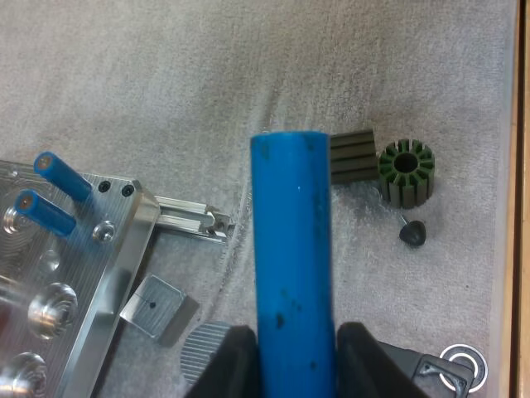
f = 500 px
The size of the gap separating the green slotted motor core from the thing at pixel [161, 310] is 6.5 inches.
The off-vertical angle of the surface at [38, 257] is 89°.
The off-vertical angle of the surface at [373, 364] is 34°.
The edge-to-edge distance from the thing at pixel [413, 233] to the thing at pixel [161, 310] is 6.5 inches.
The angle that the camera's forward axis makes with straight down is 29°.
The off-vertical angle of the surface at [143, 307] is 88°.
